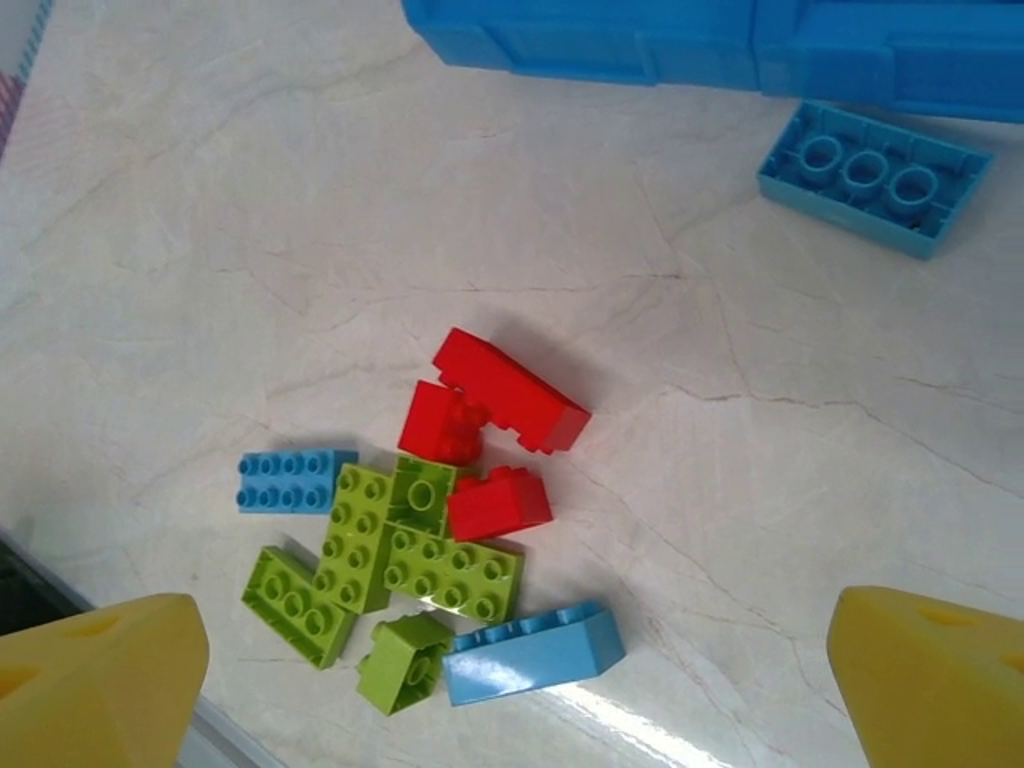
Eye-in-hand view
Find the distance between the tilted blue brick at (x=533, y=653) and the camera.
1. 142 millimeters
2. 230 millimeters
2

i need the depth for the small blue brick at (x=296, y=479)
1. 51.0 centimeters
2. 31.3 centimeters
2

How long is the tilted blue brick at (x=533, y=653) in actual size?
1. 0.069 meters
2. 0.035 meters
1

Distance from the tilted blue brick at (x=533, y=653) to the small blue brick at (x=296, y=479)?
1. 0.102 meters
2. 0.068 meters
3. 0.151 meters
3

